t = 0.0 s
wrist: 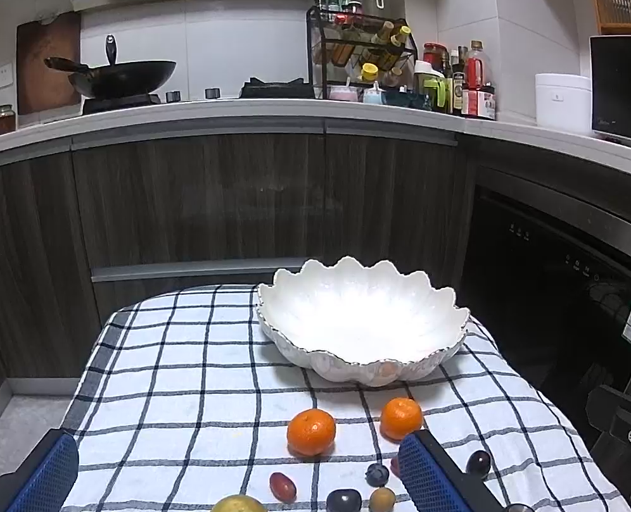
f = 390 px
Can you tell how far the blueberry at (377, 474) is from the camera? Around 29.8cm
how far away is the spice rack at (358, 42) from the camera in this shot Around 115.8cm
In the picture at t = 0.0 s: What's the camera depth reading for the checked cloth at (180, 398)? Around 38.8cm
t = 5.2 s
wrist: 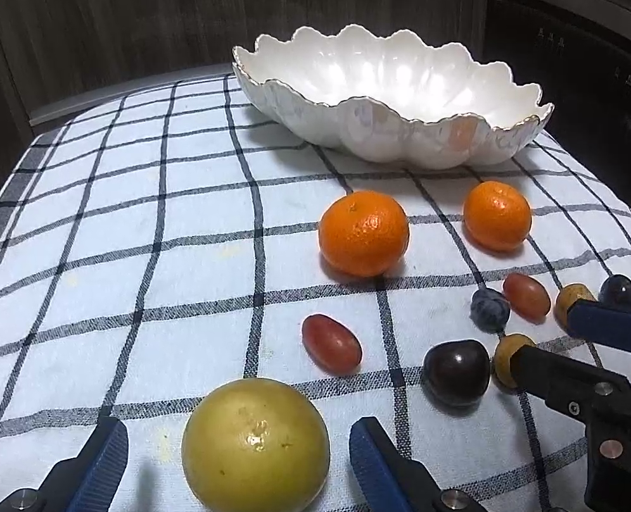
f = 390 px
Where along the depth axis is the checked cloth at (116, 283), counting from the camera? Around 19.0cm
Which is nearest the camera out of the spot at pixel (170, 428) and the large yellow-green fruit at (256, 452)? The large yellow-green fruit at (256, 452)
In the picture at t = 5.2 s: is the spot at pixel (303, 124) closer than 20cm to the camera No
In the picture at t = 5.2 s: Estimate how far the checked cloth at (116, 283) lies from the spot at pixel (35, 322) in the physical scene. Around 5.1cm
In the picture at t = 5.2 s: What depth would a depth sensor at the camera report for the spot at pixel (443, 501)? Around 6.9cm
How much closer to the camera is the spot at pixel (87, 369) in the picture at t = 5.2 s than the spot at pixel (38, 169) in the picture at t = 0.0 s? 59.5cm
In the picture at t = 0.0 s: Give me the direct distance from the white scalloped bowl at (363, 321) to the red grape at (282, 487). Around 33.3cm
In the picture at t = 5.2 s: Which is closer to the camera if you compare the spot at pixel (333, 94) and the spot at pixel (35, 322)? The spot at pixel (35, 322)
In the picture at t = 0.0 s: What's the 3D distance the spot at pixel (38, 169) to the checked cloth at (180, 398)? Around 72.2cm
